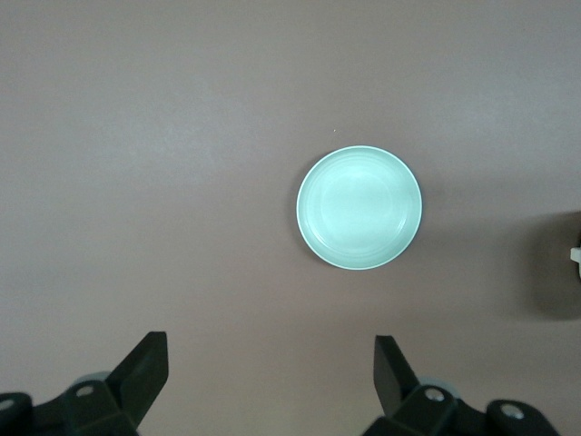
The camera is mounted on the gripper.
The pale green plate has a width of 18.4 cm.
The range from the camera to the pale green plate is 53.5 cm.
